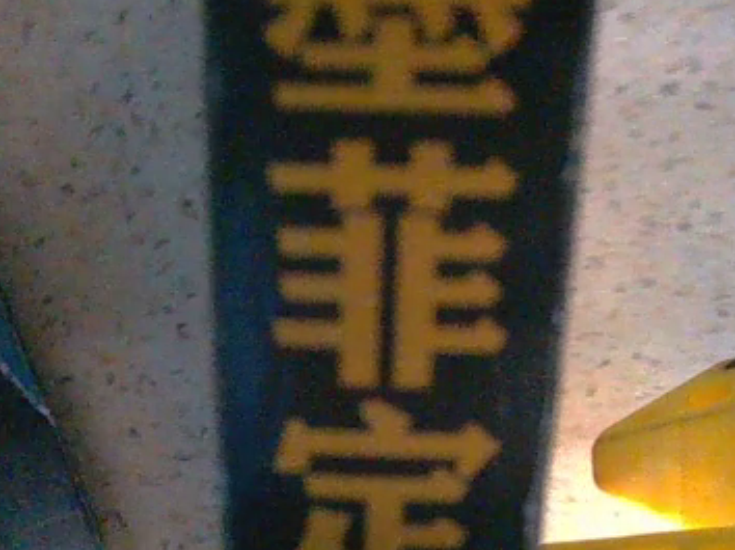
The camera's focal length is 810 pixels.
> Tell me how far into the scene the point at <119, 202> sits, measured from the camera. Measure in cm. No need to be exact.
16 centimeters, roughly.
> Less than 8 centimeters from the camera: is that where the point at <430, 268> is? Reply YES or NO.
YES
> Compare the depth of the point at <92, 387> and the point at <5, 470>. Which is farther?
The point at <92, 387> is more distant.
